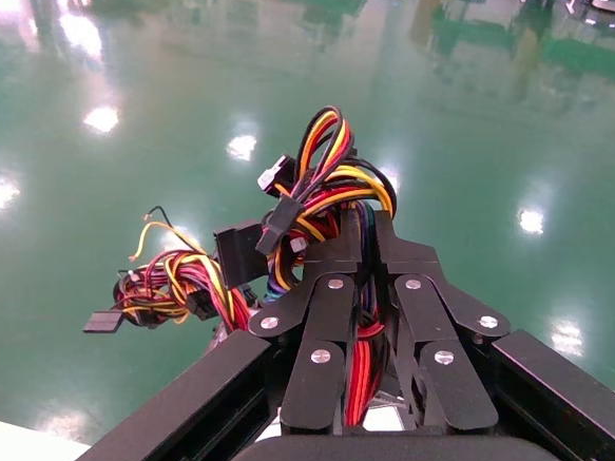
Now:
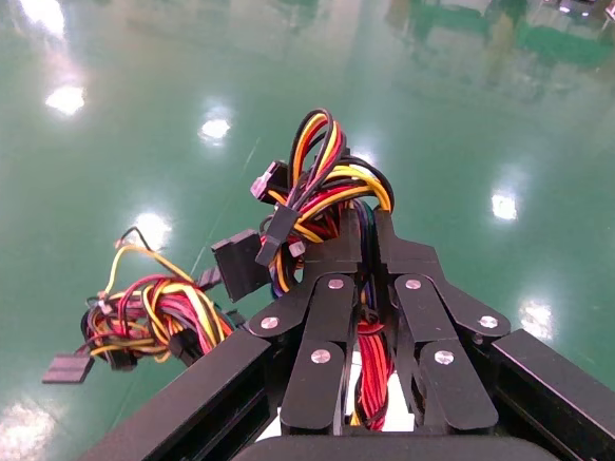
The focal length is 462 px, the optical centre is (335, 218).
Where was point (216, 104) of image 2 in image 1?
[243, 119]
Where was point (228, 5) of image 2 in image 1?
[256, 26]
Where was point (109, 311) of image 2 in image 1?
[136, 279]
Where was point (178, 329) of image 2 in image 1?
[194, 290]
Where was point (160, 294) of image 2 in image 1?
[180, 264]
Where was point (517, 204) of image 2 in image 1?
[543, 216]
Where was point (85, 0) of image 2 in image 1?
[122, 25]
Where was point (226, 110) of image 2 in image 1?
[252, 124]
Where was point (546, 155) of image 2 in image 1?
[572, 167]
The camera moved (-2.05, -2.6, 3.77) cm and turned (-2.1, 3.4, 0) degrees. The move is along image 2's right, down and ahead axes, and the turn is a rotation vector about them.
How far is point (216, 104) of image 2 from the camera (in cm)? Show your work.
Match in image 1: (243, 119)
Lens distortion: small
With the camera's turn undone = (243, 119) rotated by (2.1, -3.4, 0) degrees = (213, 100)
Disparity in y = 100 - 104 = -4 px, too small to triangulate
Estimated depth ≈ 237.8 cm
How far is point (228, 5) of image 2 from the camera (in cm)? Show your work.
Match in image 1: (256, 26)
Lens distortion: small
With the camera's turn undone = (256, 26) rotated by (2.1, -3.4, 0) degrees = (226, 3)
Disparity in x = 226 - 228 = -2 px, too small to triangulate
Estimated depth ≈ 336.6 cm
